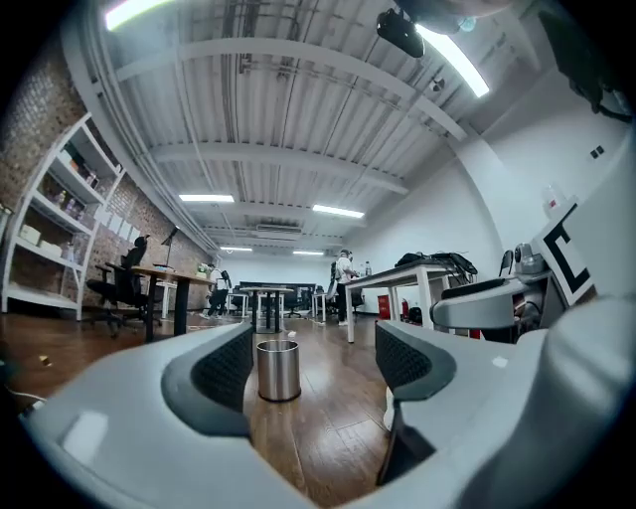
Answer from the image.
Is the surface at column 436, row 242 or the wastebasket the nearer one? Not visible? Then just say "absent".
the wastebasket

What distance is the surface at column 349, row 191 from the camera at?
~3.38 m

